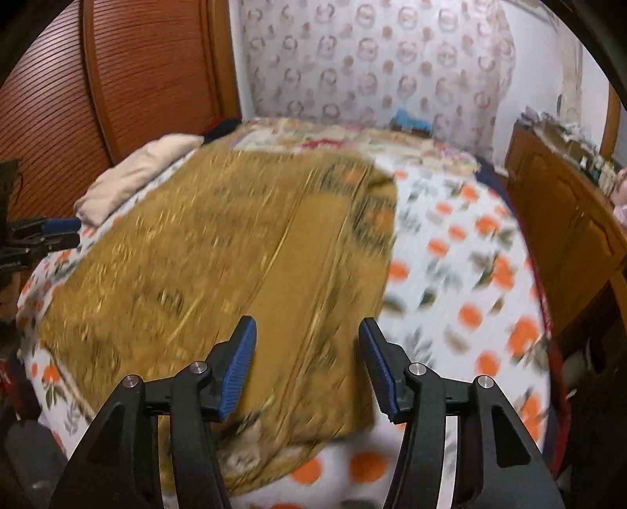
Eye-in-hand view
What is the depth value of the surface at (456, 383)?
It's roughly 67 mm from the lens.
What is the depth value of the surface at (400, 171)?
It's roughly 287 mm from the lens.
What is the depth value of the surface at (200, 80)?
It's roughly 928 mm from the lens.
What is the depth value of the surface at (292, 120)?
It's roughly 1289 mm from the lens.
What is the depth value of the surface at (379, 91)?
It's roughly 1511 mm from the lens.
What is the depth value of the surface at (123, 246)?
It's roughly 200 mm from the lens.
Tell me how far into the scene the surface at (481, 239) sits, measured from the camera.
Roughly 196 mm from the viewpoint.
